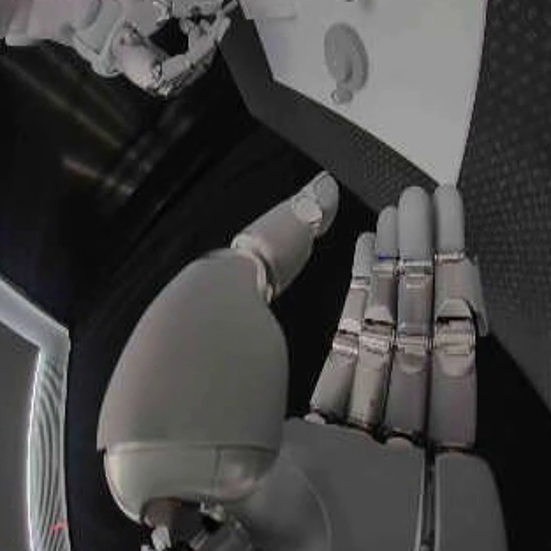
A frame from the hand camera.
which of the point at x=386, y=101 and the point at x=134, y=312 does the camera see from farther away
point at x=134, y=312
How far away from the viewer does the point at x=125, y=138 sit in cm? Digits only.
131.4
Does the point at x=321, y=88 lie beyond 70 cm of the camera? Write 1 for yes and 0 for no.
0
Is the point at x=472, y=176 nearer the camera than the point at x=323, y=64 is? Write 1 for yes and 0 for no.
1
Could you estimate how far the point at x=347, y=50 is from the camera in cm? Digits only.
19.9
